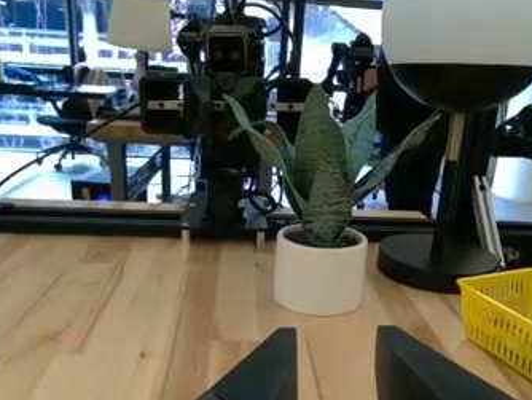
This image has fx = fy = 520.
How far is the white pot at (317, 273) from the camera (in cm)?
56.1
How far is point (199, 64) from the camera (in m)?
0.59
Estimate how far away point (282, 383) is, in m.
0.08
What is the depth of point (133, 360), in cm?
44.0
